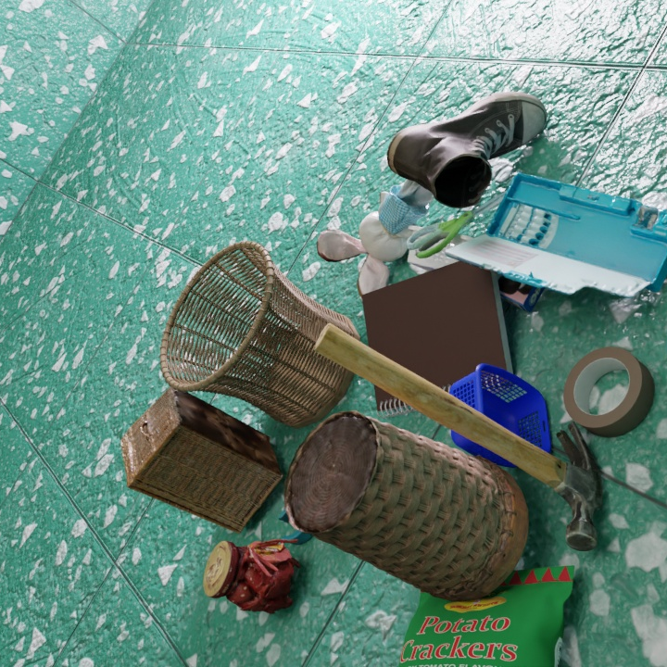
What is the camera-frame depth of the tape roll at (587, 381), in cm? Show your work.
Edge pixels: (563, 394), (654, 394)
Actual size across the view ~ 9.8 cm
Size in pixels = 654 - 563 = 91 px
Focal length ~ 850 px
Distance from the camera = focal length * actual size / size in pixels = 850 * 9.8 / 91 = 91.5 cm
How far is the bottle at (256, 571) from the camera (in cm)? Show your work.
Edge pixels: (203, 575), (293, 575)
Actual size across the view ~ 11.4 cm
Size in pixels = 293 - 203 = 90 px
Distance from the camera = focal length * actual size / size in pixels = 850 * 11.4 / 90 = 107.7 cm
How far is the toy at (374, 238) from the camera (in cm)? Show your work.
Edge pixels: (409, 180), (330, 261)
Actual size across the view ~ 16.3 cm
Size in pixels = sqrt((409 - 330)**2 + (261 - 180)**2) = 113 px
Distance from the camera = focal length * actual size / size in pixels = 850 * 16.3 / 113 = 122.6 cm
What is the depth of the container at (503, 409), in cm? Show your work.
Edge pixels: (450, 434), (550, 434)
Actual size across the view ~ 11.1 cm
Size in pixels = 550 - 450 = 100 px
Distance from the camera = focal length * actual size / size in pixels = 850 * 11.1 / 100 = 94.3 cm
